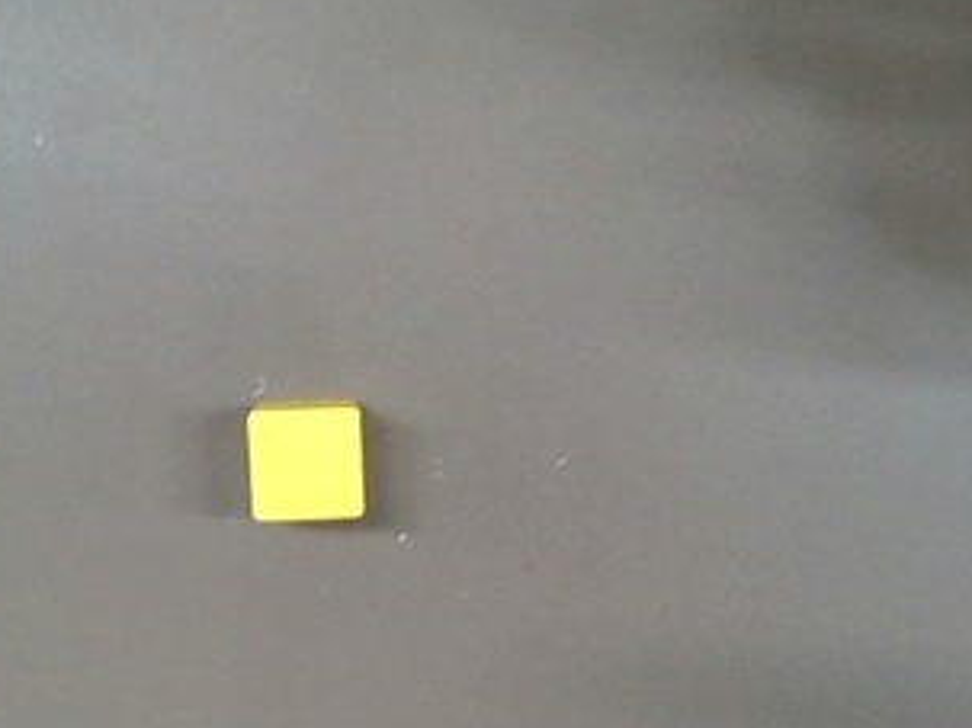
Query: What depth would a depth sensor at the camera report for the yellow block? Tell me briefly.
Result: The yellow block sits 21.9 inches from the camera.
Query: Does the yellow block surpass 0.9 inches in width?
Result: yes
